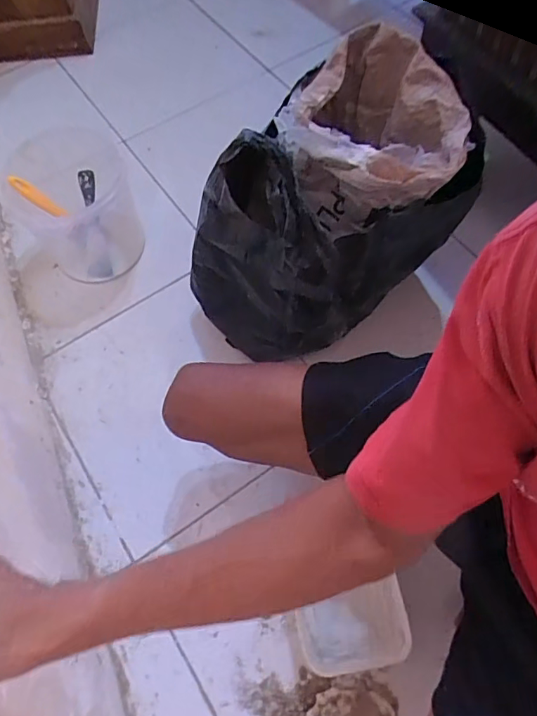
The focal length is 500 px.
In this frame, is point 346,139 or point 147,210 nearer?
point 346,139

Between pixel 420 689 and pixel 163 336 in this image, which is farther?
pixel 163 336

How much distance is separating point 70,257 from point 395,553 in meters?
0.82

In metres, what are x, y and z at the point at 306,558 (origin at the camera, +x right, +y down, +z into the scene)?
(0.025, 0.135, 0.337)

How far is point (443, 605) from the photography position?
2.326 ft

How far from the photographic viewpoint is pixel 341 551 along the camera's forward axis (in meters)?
0.34

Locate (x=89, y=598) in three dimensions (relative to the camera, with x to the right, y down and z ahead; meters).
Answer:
(-0.100, 0.134, 0.278)

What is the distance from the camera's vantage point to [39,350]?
90.7 cm

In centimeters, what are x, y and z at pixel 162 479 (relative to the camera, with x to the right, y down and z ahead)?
(-17.0, 19.3, 79.4)

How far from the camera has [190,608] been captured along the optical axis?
311mm

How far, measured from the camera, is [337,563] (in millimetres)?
343

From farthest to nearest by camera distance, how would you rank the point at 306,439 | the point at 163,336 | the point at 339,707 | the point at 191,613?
1. the point at 163,336
2. the point at 339,707
3. the point at 306,439
4. the point at 191,613

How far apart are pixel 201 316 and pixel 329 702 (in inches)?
24.13

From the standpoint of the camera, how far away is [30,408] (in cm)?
78.8

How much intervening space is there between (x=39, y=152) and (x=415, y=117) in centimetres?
67.0

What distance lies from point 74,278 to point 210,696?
73.7 cm

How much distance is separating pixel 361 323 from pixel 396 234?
0.736ft

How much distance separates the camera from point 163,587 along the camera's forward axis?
0.977ft

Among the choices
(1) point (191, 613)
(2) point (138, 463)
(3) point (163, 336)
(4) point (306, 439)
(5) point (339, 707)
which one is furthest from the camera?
(3) point (163, 336)

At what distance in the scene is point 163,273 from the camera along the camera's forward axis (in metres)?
0.96

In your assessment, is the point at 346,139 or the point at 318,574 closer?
the point at 318,574

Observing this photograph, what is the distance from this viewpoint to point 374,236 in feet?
2.02

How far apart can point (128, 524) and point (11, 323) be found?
411 mm
